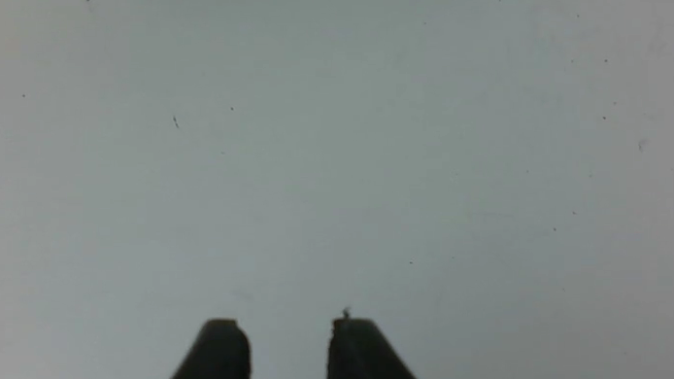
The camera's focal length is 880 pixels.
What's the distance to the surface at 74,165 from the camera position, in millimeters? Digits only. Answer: 338
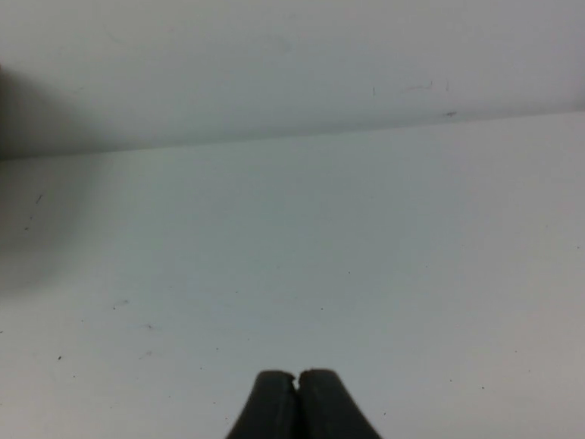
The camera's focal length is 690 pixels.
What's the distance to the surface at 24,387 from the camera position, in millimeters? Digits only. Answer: 349
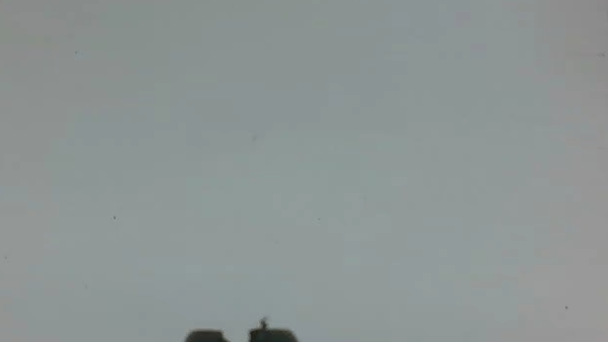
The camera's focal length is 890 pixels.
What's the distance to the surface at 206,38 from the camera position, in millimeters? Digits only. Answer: 469
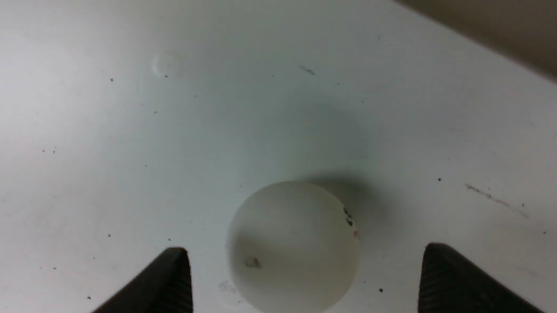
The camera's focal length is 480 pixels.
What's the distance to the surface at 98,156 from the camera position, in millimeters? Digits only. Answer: 169
